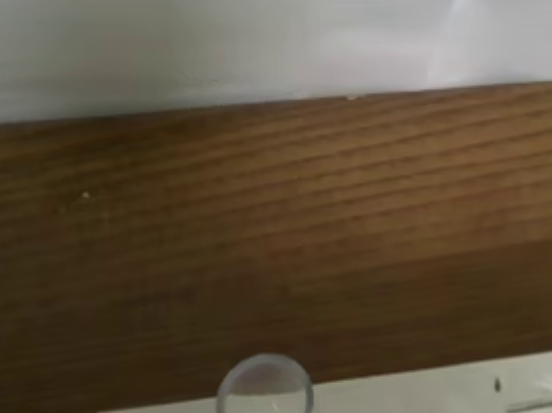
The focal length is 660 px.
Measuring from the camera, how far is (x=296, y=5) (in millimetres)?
250

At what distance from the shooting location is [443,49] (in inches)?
10.94

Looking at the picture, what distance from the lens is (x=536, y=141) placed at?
287 millimetres

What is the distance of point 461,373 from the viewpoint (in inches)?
5.99

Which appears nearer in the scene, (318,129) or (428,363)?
(428,363)

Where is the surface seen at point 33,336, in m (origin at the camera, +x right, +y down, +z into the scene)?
(-0.086, 0.047, 0.248)

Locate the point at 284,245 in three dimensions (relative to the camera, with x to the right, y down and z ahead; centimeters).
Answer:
(0.4, 1.5, 26.3)

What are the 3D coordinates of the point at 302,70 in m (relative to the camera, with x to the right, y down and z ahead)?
(0.012, -0.057, 0.280)

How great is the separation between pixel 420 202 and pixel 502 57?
7.7 cm

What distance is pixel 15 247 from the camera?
26.3 centimetres

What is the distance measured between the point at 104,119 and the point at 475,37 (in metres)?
0.161

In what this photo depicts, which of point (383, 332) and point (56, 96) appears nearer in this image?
point (383, 332)

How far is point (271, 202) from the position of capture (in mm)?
272

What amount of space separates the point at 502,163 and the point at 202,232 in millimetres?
132

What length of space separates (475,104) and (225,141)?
0.375 feet

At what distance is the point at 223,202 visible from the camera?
272 millimetres

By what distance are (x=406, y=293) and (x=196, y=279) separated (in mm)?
81

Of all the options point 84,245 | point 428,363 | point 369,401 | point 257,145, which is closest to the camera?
point 369,401

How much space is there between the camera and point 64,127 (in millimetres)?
287

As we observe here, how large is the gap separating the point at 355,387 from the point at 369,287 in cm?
10.6

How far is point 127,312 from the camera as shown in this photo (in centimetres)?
25.1

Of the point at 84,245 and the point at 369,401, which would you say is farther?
the point at 84,245

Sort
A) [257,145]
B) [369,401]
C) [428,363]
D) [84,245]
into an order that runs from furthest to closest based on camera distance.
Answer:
[257,145], [84,245], [428,363], [369,401]
